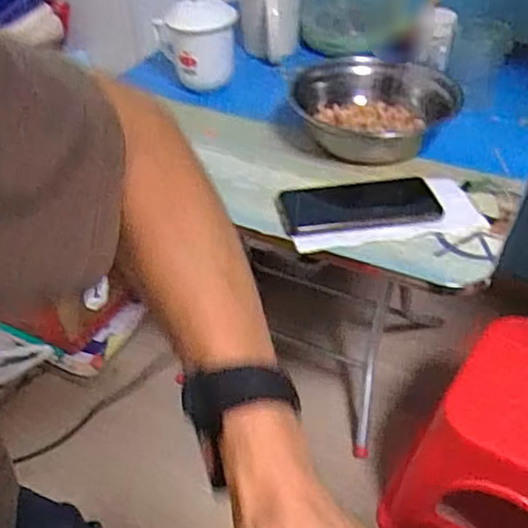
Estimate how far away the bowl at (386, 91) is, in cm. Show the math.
Edges: (289, 102), (462, 102)
Real size ≈ 20.7 cm
Apparent size = 462 - 289 = 173 px
Focal length ≈ 620 px
Depth = focal length × real size / apparent size = 620 × 20.7 / 173 = 74.2 cm
